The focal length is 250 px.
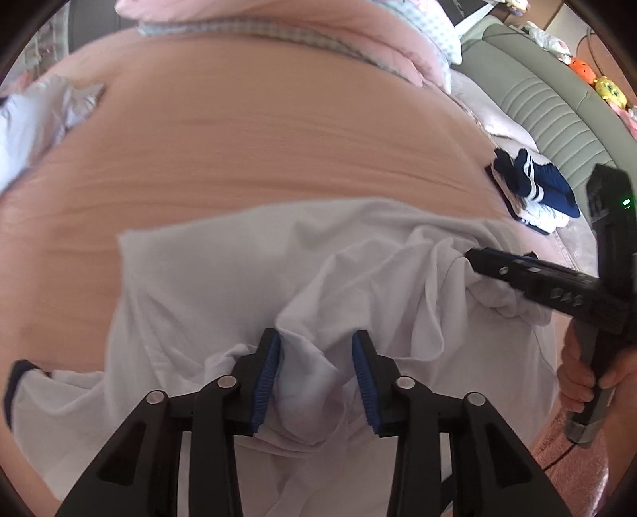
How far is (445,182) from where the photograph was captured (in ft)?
0.807

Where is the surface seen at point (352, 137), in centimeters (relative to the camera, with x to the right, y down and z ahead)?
(3.9, -14.0, 22.4)

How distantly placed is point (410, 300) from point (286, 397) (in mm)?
96

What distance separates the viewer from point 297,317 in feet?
0.390

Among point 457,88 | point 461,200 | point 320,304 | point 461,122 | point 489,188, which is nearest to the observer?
point 320,304

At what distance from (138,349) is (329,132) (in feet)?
0.788

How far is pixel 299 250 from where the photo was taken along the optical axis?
145 mm

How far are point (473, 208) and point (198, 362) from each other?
31.3 centimetres

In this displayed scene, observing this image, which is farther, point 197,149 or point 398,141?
point 398,141

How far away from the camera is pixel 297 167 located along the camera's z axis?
18.0cm

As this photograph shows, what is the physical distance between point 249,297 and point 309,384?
2.09 inches

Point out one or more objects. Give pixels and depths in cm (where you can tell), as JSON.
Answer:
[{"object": "grey padded headboard", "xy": [550, 100]}, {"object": "pink bed sheet", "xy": [259, 139], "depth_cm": 18.4}, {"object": "white shirt", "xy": [219, 286], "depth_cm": 11.9}]

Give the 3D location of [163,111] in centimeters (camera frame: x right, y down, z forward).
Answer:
(-15.5, -16.4, 17.4)

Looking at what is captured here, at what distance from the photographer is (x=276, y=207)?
0.508 feet

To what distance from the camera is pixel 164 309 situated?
10.4 centimetres

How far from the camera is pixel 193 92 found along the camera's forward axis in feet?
0.652

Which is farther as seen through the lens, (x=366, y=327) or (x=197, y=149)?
(x=197, y=149)

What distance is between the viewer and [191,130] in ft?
0.555
